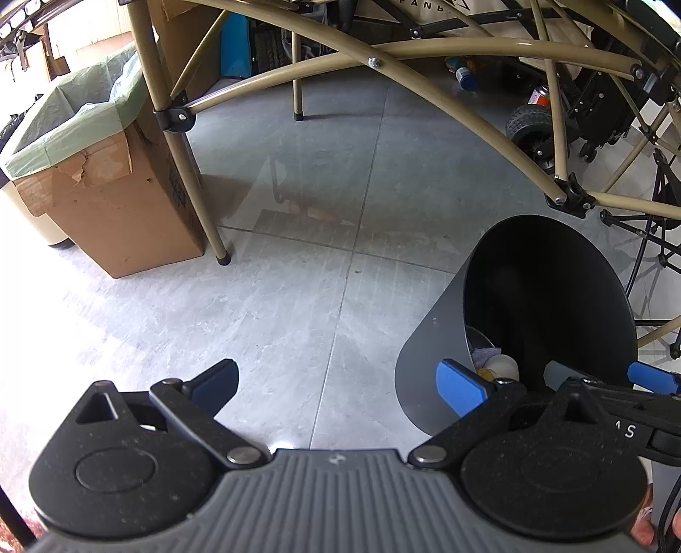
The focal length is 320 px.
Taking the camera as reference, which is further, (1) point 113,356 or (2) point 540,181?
(1) point 113,356

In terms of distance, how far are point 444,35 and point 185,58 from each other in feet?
2.078

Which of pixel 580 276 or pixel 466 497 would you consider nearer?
pixel 466 497

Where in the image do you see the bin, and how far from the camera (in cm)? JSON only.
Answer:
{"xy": [430, 353], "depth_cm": 28.5}

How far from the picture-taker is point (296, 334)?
0.487 meters

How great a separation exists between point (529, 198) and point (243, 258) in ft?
2.149

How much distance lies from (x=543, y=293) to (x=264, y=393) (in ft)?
1.352

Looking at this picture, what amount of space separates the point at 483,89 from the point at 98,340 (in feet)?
4.171

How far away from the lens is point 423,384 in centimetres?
31.7

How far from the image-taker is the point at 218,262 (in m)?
0.527

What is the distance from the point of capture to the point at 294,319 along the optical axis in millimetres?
496

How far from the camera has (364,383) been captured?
458 millimetres

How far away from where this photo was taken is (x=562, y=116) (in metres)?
0.240

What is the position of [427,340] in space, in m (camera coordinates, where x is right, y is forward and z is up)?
(0.087, 0.301, -0.056)

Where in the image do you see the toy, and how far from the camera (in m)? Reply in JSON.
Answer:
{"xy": [502, 366], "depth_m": 0.415}

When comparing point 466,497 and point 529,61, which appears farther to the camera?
point 529,61

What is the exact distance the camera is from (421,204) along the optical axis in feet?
1.999

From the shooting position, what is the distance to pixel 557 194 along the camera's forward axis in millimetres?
224

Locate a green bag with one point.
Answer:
[74,138]

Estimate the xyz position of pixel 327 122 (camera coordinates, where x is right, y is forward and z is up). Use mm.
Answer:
(-30, 706, 394)
